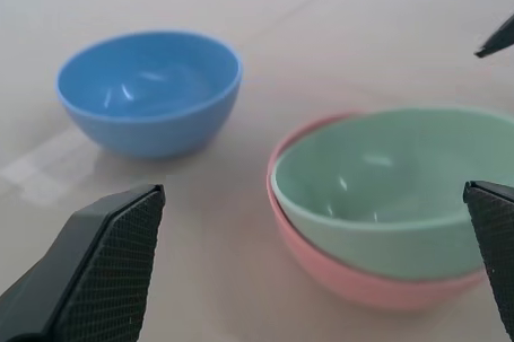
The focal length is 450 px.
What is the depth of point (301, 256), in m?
0.215
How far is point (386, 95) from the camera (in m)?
0.404
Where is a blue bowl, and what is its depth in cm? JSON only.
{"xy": [150, 95], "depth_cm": 38.3}
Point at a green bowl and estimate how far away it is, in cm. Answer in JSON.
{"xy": [371, 185], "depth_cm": 28.3}
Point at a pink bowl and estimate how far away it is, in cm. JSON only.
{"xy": [356, 286], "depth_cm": 20.3}
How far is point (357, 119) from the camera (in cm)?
27.6
